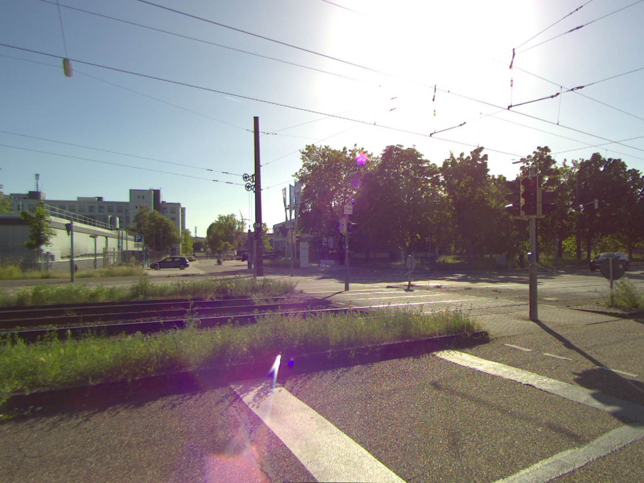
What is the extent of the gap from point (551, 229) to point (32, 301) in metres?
53.0

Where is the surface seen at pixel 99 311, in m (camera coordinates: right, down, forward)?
(-5.52, 1.66, 9.97)

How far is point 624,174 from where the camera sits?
2326 inches

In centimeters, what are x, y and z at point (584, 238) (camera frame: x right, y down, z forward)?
(3586, -33, 5334)

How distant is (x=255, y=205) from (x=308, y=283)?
462 inches

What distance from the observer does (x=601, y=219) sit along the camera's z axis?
5466 cm

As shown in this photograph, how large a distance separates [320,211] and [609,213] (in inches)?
1496

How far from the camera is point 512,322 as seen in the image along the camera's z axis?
8.04 meters

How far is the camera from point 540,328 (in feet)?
25.1

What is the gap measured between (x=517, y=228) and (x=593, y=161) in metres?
18.8

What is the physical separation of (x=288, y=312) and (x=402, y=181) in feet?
117

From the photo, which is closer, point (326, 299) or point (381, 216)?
point (326, 299)

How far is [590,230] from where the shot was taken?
174 ft

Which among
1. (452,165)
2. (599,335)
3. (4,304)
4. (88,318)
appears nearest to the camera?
(599,335)

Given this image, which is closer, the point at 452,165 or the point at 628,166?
the point at 452,165

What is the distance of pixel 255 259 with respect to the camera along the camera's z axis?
28788mm

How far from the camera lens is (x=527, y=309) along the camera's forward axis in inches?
344

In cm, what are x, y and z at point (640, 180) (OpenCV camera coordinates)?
(4731, -864, 5771)

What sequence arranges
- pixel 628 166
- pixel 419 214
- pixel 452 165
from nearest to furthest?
pixel 452 165
pixel 419 214
pixel 628 166

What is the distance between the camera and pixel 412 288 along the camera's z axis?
604 inches

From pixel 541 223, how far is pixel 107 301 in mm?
46740

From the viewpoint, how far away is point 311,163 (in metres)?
56.9

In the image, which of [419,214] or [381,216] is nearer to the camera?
[381,216]
